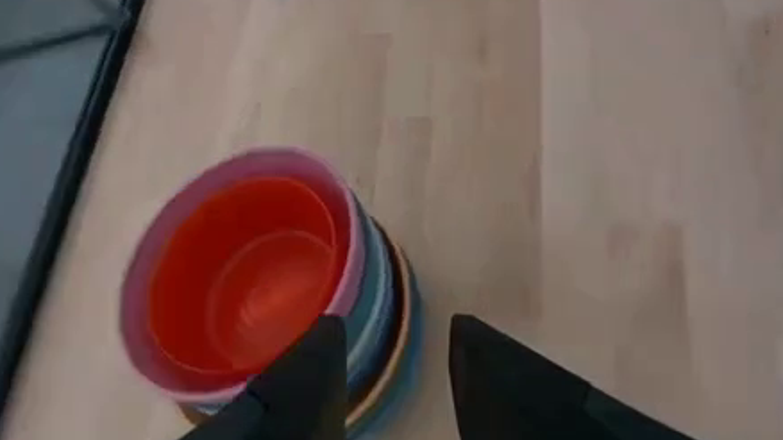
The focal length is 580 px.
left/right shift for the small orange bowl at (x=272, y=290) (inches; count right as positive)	-2.3
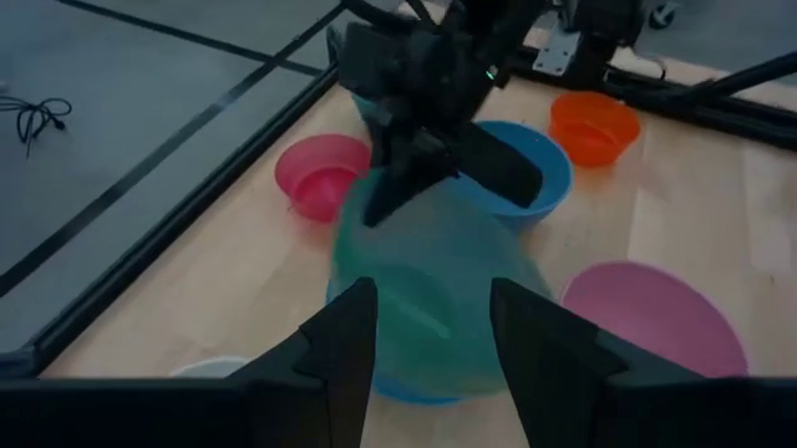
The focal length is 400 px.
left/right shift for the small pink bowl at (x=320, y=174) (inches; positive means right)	-4.6
